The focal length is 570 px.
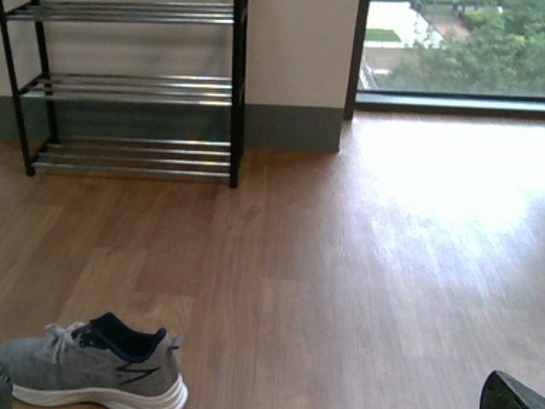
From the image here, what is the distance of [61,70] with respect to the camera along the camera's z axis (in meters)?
1.45

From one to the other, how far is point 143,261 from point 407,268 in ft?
1.56

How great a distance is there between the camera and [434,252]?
1098mm

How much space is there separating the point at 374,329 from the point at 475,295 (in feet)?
0.70

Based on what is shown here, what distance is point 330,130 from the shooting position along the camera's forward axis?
153.3cm

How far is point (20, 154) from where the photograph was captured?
1.39m

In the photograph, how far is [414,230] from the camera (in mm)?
1173

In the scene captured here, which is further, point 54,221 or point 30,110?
point 30,110

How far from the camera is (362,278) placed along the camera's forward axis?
3.296 ft

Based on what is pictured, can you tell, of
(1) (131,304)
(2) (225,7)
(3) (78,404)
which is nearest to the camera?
(3) (78,404)

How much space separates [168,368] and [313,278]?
0.38m

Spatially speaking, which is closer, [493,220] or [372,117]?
[493,220]

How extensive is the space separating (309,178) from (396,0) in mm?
778

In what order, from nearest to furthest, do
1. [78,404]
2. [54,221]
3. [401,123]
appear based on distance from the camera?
[78,404], [54,221], [401,123]

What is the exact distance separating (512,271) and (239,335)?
0.53 m

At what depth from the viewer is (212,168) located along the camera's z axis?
4.598 feet

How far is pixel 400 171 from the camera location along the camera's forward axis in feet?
4.73

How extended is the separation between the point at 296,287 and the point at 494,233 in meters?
0.47

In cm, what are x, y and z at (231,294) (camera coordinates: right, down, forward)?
(-6.9, 14.8, 92.8)

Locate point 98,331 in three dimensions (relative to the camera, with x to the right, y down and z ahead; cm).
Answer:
(-21.8, 15.9, 68.4)

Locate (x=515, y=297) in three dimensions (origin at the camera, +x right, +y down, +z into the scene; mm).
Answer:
(404, 157, 991)

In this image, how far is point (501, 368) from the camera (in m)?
0.83
